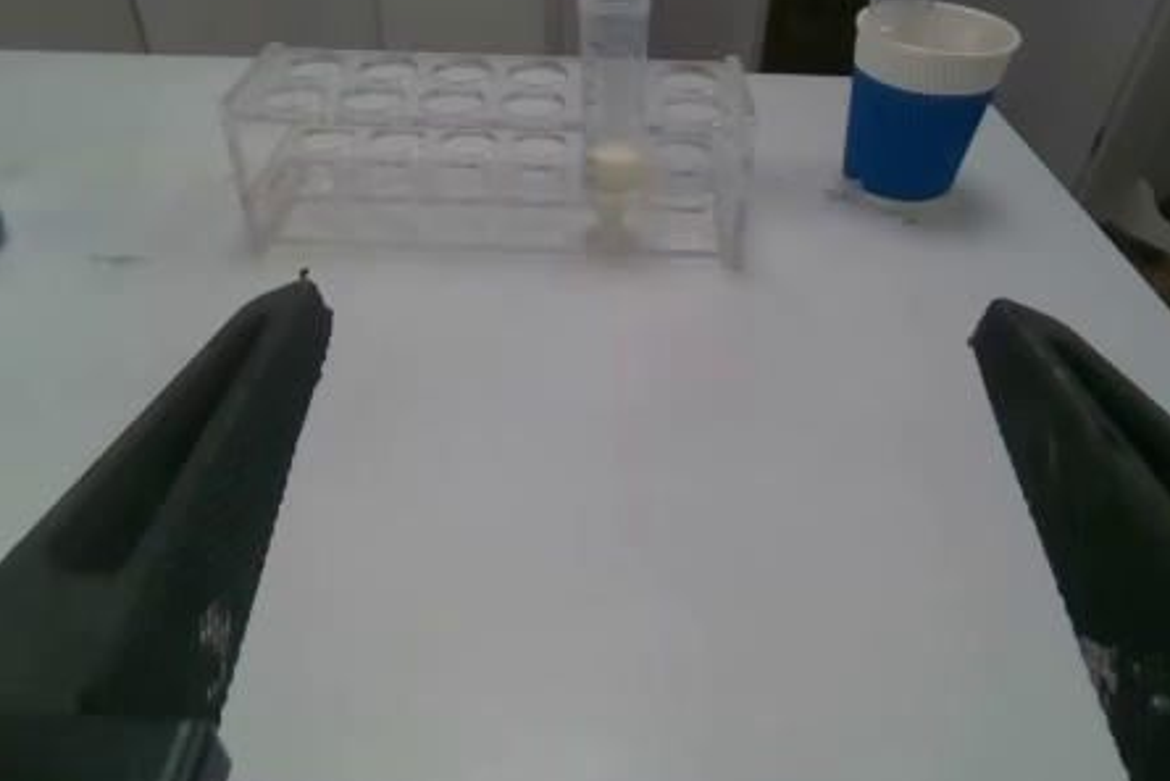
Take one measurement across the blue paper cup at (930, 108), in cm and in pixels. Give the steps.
Real span ≈ 10.1 cm
Edges: (921, 204), (941, 2)
Apparent span = √((941 − 921)² + (204 − 2)²) = 203 px
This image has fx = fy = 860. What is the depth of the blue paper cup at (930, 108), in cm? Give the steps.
Distance = focal length × real span ÷ apparent span = 860 × 10.1 ÷ 203 = 42.8 cm
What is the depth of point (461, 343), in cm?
36.3
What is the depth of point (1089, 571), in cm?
9.4
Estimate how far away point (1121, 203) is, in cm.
168.8
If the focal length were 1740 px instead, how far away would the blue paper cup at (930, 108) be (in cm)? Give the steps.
Distance = focal length × real span ÷ apparent span = 1740 × 10.1 ÷ 203 = 86.6 cm
